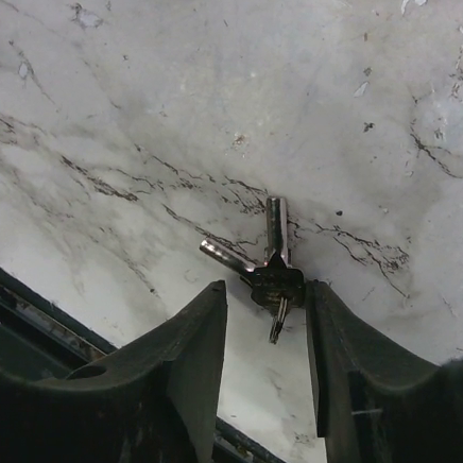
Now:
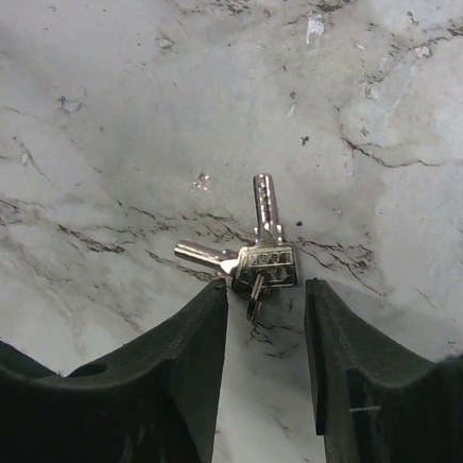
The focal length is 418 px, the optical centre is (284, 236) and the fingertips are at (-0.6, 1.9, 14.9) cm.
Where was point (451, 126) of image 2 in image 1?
out of view
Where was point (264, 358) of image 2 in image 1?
[270, 328]
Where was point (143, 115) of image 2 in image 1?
[180, 52]
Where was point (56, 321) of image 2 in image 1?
[53, 253]
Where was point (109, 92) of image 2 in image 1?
[140, 14]
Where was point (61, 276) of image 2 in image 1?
[61, 211]
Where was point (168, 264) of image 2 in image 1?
[185, 224]
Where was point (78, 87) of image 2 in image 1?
out of view
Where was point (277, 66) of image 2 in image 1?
[358, 32]
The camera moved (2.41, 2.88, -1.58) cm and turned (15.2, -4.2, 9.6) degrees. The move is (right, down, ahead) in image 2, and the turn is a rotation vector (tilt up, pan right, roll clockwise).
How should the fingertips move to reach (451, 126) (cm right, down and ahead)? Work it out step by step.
Same point in image 1: out of view, so can't triangulate
Depth by eye ≈ 13.2 cm
Right of the camera = (x - centre x) · depth / focal length = (451 - 284) · 13.2 / 418 = 5.3 cm
Down from the camera = (y - centre y) · depth / focal length = (126 - 236) · 13.2 / 418 = -3.5 cm
From the fingertips = (right, down, depth) - fingertips = (5.3, -3.5, 13.2) - (-0.6, 1.9, 14.9) = (5.9, -5.4, -1.7) cm
Would closing now pinch that exact spot? no
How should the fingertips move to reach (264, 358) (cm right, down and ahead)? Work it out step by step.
Same point in image 1: (270, 328)
Lens distortion: small
Corrected for the turn = (270, 328) rotated by (-15.2, 4.2, -9.6) degrees = (328, 453)
Parallax in y = 453 - 358 = 95 px
Pixels from centre = 453 - 236 = 217 px
Depth = (focal length · move down - pixels from centre · move ahead) / parallax = (418 · 2.88 - 217 · (-1.58)) / 95 = (1203.84 - (-342.86)) / 95 = 1546.7 / 95 = 16.3 cm
Right of the camera = (x - centre x) · depth / focal length = (264 - 284) · 16.3 / 418 = -0.8 cm
Down from the camera = (y - centre y) · depth / focal length = (358 - 236) · 16.3 / 418 = 4.8 cm
From the fingertips = (right, down, depth) - fingertips = (-0.8, 4.8, 16.3) - (-0.6, 1.9, 14.9) = (-0.2, 2.9, 1.4) cm
Would closing now pinch that exact spot? no
